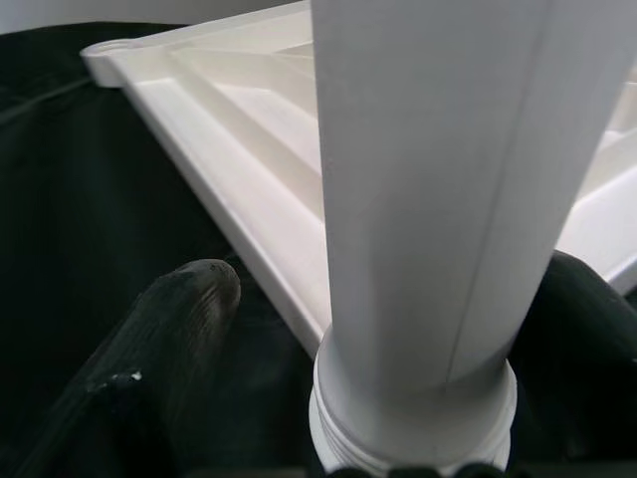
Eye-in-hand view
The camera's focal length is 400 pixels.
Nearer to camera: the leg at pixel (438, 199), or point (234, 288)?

The leg at pixel (438, 199)

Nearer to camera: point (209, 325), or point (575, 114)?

Point (575, 114)

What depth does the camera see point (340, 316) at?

0.070 metres

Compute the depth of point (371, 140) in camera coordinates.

0.054 metres

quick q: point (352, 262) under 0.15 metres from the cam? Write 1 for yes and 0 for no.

1

